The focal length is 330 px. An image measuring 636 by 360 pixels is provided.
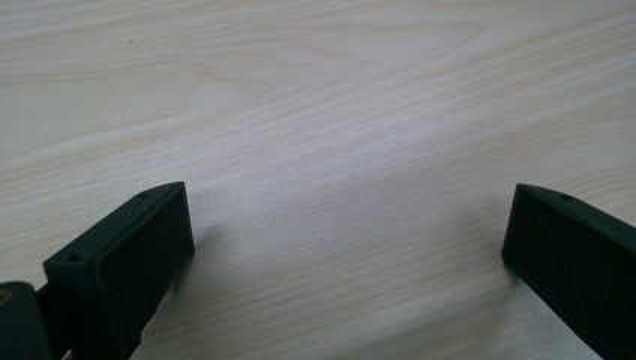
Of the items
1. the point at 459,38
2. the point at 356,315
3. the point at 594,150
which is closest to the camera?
the point at 356,315

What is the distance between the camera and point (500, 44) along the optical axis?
0.13 meters

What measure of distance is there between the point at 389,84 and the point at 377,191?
0.04 metres

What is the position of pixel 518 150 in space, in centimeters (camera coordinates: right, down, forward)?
(7.0, -1.0, 11.2)

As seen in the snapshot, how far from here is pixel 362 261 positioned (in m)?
0.10

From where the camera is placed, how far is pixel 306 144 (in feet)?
0.37

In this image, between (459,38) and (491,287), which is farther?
(459,38)

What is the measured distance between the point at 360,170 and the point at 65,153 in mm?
104

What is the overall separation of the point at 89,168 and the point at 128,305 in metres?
0.07

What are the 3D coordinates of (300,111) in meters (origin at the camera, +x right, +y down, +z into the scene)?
(-0.006, -0.025, 0.119)

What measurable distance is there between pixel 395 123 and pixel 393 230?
0.04 meters

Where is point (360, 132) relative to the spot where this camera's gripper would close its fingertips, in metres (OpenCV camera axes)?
(0.005, -0.023, 0.003)

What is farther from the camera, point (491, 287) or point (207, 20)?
point (207, 20)

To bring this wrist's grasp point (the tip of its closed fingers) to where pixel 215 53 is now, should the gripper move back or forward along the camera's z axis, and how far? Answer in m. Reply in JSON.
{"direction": "forward", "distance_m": 0.019}

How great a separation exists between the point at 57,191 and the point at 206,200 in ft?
0.17

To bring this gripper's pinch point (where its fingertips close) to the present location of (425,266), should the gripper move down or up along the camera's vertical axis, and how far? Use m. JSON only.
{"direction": "down", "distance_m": 0.019}

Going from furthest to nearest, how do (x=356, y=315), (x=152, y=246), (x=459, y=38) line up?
(x=459, y=38) > (x=356, y=315) > (x=152, y=246)

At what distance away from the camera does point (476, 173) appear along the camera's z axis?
109 millimetres

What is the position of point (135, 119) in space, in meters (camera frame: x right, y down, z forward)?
(-0.066, -0.022, 0.119)

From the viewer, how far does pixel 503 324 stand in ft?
0.30

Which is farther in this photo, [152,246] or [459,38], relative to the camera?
[459,38]

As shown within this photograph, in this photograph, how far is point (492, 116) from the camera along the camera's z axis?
0.12 meters

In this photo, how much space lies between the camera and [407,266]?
0.10m

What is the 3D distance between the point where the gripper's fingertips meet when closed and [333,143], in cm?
2.0

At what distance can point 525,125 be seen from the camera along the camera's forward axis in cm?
11.7

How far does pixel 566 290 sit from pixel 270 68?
0.12 metres

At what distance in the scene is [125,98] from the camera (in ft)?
0.40
